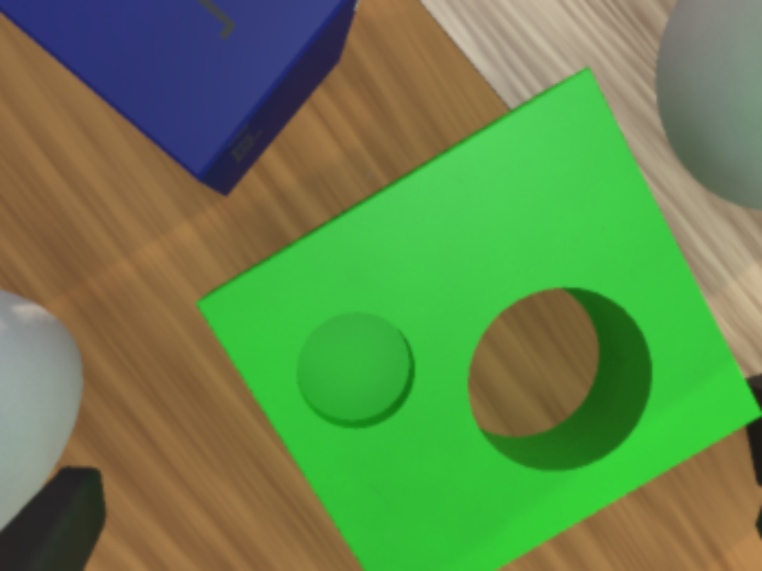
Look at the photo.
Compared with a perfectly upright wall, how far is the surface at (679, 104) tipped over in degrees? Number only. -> 9
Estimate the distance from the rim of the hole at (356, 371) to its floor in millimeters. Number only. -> 7
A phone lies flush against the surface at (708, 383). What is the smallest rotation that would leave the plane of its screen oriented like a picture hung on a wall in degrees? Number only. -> 90
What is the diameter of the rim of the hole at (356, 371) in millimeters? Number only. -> 28
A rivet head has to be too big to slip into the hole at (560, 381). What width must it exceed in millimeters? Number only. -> 45
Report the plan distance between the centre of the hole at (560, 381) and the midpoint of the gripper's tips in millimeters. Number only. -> 43
